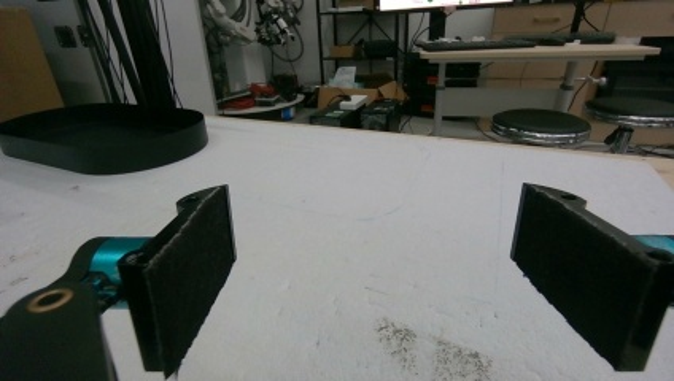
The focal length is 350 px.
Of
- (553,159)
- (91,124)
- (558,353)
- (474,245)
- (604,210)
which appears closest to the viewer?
(558,353)

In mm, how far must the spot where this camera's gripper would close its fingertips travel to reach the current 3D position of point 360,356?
77

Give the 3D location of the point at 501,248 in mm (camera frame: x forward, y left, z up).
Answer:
(215, -103, -37)

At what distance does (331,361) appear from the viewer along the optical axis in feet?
0.491

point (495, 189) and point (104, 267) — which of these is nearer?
point (104, 267)

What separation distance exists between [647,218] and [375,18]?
315.4 cm

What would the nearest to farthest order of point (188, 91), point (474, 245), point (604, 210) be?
point (474, 245), point (604, 210), point (188, 91)

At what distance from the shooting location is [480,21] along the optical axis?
258.2 cm

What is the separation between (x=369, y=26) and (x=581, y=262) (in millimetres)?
3310

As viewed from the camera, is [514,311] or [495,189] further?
[495,189]

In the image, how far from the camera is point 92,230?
0.254m

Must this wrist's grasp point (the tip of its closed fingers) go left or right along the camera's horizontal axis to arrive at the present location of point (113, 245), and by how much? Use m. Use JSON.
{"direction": "left", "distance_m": 0.056}

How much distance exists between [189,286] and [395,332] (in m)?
0.116

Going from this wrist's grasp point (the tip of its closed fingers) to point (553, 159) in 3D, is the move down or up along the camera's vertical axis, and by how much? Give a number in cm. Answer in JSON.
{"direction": "up", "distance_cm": 3.7}

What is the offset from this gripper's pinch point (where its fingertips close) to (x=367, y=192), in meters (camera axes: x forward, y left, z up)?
(0.178, -0.018, 0.004)

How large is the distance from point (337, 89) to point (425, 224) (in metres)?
2.368

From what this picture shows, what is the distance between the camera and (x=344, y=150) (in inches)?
15.25

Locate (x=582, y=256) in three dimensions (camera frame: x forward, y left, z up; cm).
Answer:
(7.6, -5.5, -1.5)

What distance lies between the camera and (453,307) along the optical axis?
174 millimetres

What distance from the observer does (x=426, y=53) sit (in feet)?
4.283

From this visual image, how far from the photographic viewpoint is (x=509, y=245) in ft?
0.713

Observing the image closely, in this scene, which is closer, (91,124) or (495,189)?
(495,189)

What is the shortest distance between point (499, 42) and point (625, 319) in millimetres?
1594

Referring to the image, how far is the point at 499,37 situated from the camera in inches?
83.64

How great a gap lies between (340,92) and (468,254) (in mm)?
2397

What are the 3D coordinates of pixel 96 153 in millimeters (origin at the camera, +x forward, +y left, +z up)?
(343, 240, 37)

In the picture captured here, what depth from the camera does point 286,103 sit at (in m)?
2.469
